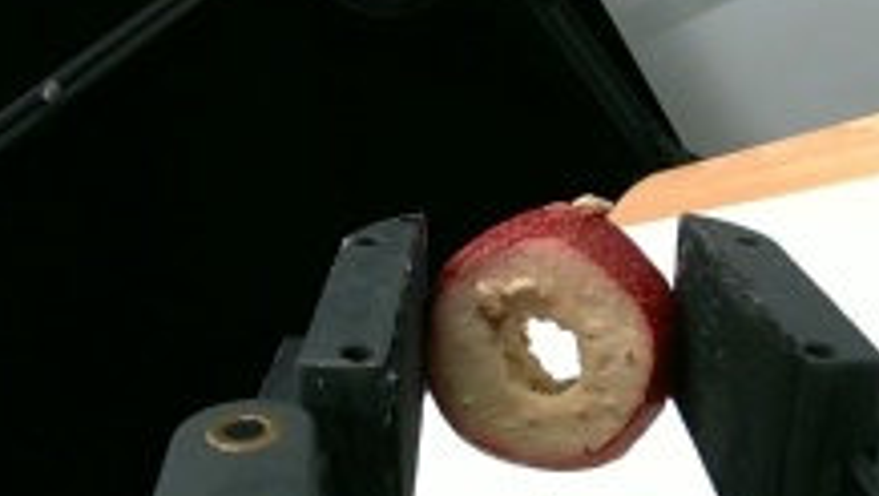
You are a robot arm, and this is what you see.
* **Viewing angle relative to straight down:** 77°
